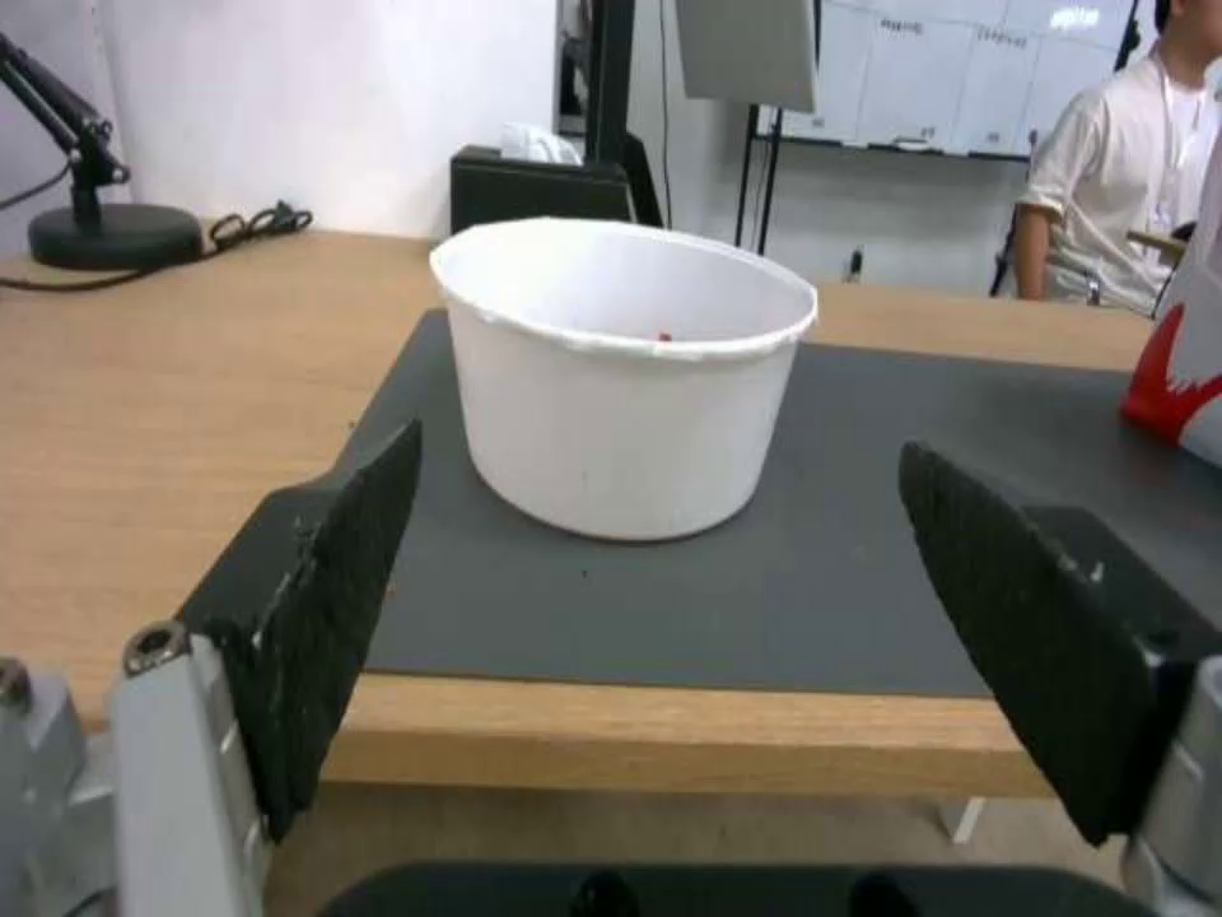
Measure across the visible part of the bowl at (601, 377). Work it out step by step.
Actual size: about 18.2 cm
Edges: (454, 351), (778, 410)
Size in the image = sqrt((778 - 454)^2 + (410 - 351)^2) = 329 px
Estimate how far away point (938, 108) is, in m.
2.732
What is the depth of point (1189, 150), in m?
1.816
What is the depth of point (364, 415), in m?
0.433
